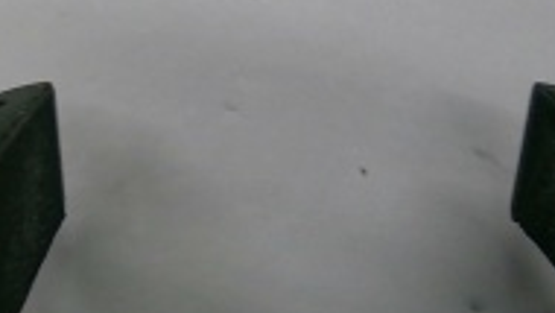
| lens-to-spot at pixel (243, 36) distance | 124 mm |
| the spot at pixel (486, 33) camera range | 128 mm |
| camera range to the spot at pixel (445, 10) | 129 mm |
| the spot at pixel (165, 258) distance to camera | 105 mm |
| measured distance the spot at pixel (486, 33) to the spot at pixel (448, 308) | 55 mm |
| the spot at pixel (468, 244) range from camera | 110 mm |
